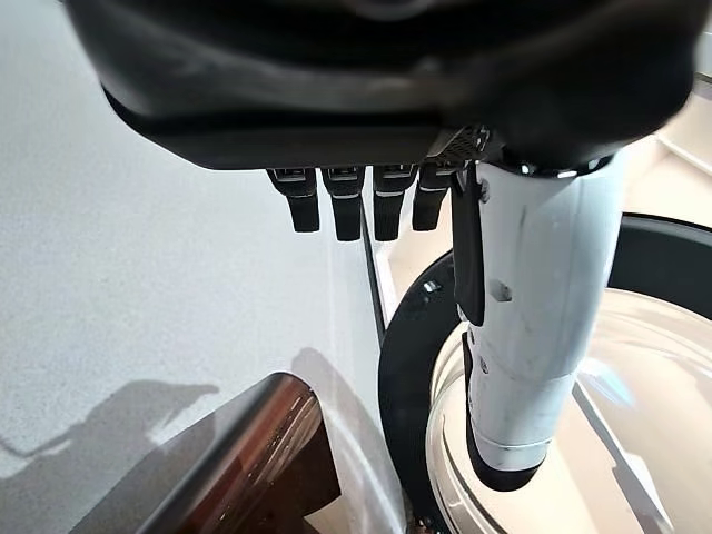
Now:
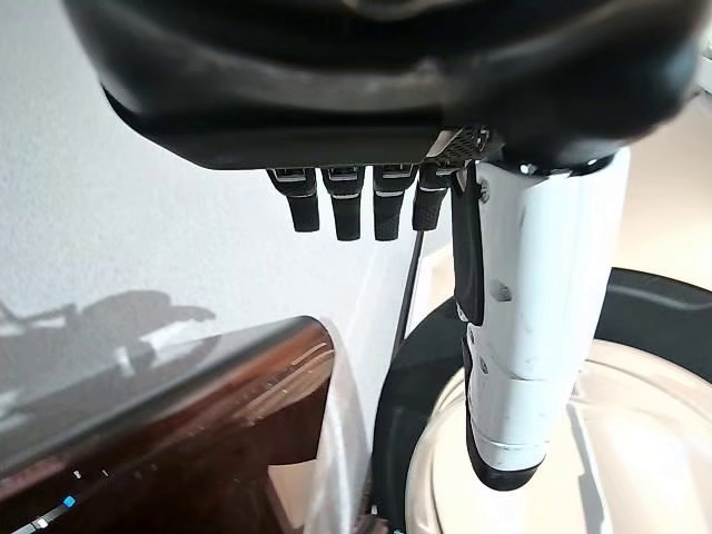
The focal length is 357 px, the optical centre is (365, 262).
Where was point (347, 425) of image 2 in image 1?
[364, 440]
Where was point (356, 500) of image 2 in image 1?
[400, 506]
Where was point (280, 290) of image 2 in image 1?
[251, 342]
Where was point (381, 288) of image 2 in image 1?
[347, 299]
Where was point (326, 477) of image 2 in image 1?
[364, 499]
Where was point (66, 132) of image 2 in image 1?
out of view
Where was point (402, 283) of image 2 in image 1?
[365, 285]
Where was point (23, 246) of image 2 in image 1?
out of view
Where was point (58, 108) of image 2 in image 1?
out of view
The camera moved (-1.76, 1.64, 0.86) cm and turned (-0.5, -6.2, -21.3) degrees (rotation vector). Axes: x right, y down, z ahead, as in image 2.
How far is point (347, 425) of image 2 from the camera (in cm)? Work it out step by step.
In image 1: (364, 440)
Lens distortion: small
Corrected for the turn = (364, 440) rotated by (0.5, 6.2, 21.3) degrees = (338, 430)
Shift in x = 338 − 347 = -9 px, too small to triangulate
Estimated depth ≈ 72.1 cm
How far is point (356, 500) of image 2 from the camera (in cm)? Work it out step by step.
In image 1: (400, 506)
Lens distortion: small
Corrected for the turn = (400, 506) rotated by (0.5, 6.2, 21.3) degrees = (347, 505)
Shift in x = 347 − 356 = -9 px, too small to triangulate
Estimated depth ≈ 67.0 cm
